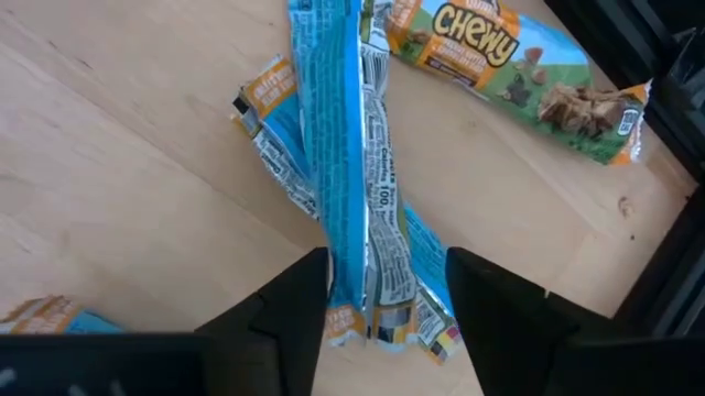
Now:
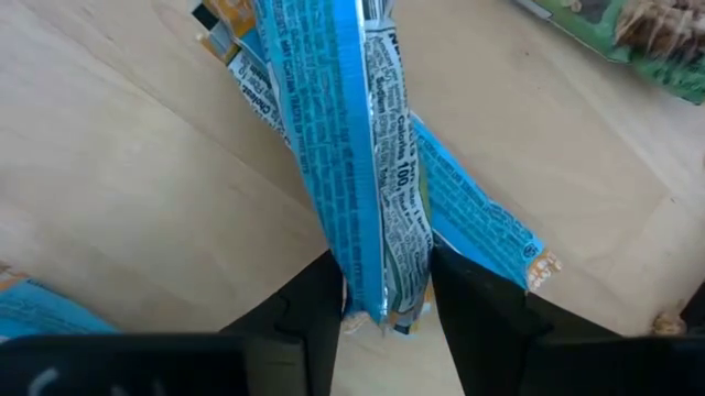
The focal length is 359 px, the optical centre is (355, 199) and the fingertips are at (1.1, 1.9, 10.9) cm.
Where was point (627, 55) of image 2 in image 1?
[550, 128]
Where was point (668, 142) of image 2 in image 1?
[589, 191]
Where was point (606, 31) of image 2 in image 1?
[530, 112]
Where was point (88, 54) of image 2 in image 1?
[137, 136]
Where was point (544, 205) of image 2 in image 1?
[493, 243]
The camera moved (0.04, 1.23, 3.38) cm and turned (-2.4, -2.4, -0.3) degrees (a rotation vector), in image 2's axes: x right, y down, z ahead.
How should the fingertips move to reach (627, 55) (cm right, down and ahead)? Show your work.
Match in image 1: (550, 128)
Lens distortion: small
Without the rotation = (550, 128) rotated by (2.4, 2.4, 0.3) degrees = (572, 111)
Parallax in y = 111 - 55 = 56 px
Pixels from centre = 111 - 199 = -88 px
Depth = (focal length * move down - pixels from centre * move ahead) / parallax = (359 * 1.23 - (-88) * 3.38) / 56 = (441.57 - (-297.44)) / 56 = 739.01 / 56 = 13.2 cm
Right of the camera = (x - centre x) * depth / focal length = (627 - 355) * 13.2 / 359 = 10.0 cm
Down from the camera = (y - centre y) * depth / focal length = (55 - 199) * 13.2 / 359 = -5.3 cm
Offset = (right, down, depth) - fingertips = (10.0, -5.3, 13.2) - (1.1, 1.9, 10.9) = (8.9, -7.2, 2.3) cm
Would closing now pinch that exact spot? no
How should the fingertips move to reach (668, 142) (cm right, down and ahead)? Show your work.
Match in image 1: (589, 191)
Lens distortion: small
Without the rotation = (589, 191) rotated by (2.4, 2.4, 0.3) degrees = (612, 177)
Parallax in x = 612 - 668 = -56 px
Pixels from centre = 612 - 355 = 257 px
Depth = (focal length * move right - pixels from centre * move ahead) / parallax = (359 * 0.04 - 257 * 3.38) / (-56) = (14.36 - 868.66) / (-56) = -854.3 / (-56) = 15.3 cm
Right of the camera: about 13.5 cm
Down from the camera: about -2.5 cm
Offset = (right, down, depth) - fingertips = (13.5, -2.5, 15.3) - (1.1, 1.9, 10.9) = (12.4, -4.4, 4.4) cm
Would closing now pinch that exact spot? no
